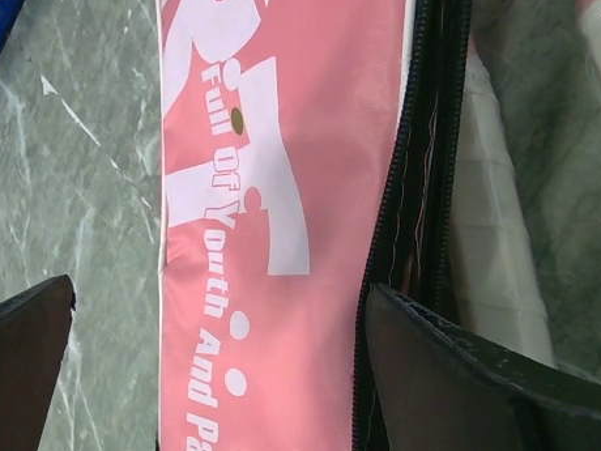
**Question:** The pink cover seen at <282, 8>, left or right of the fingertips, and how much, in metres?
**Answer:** right by 0.021 meters

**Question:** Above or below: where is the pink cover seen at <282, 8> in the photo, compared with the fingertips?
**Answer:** above

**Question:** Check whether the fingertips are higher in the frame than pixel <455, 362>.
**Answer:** yes

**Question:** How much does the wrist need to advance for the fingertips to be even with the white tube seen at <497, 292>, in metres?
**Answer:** 0.007 meters

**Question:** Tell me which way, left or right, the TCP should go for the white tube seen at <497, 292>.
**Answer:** right

